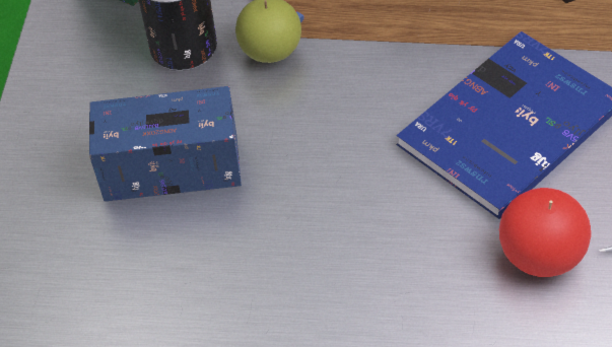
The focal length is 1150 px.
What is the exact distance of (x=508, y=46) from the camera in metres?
1.213

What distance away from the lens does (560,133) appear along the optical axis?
1140mm

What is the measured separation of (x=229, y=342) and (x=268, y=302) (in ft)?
0.174

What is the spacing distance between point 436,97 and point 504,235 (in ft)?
0.710

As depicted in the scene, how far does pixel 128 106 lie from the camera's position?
1.111 meters

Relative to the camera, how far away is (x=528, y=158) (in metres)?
1.123

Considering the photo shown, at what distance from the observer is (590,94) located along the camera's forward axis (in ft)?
3.831

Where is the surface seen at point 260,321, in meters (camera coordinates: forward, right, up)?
(1.046, -0.042, -0.135)

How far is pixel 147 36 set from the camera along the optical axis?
121.8 centimetres

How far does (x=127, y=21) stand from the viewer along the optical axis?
1.287 meters

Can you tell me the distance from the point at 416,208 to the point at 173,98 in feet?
0.849

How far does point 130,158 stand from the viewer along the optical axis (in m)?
1.087

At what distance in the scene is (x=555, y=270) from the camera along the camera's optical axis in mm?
1022

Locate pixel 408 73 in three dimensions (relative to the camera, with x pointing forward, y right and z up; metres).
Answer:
(1.219, 0.108, 0.106)

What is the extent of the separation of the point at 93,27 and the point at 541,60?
49.1 centimetres

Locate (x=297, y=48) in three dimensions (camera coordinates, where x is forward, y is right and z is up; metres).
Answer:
(1.250, -0.009, 0.136)
